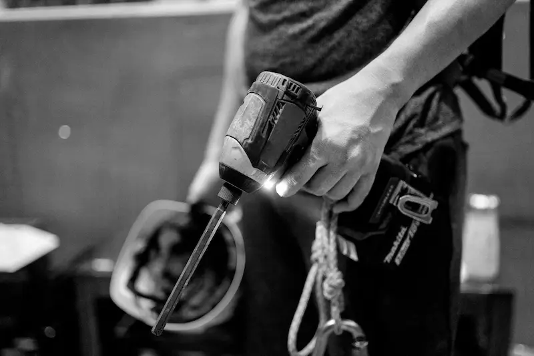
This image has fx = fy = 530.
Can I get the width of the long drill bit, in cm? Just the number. 0.9
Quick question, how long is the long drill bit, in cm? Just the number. 13.5
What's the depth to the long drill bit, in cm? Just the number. 47.7
